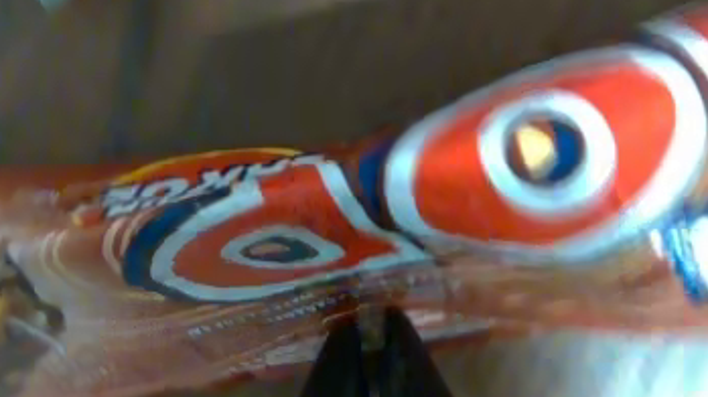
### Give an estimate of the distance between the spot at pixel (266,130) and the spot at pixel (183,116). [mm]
13

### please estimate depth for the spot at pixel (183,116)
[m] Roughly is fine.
0.10

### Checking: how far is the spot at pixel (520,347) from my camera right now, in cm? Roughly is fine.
10

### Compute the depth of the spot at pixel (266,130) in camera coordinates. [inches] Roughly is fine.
4

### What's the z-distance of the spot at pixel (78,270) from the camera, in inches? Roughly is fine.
3

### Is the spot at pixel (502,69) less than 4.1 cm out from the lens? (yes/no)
No

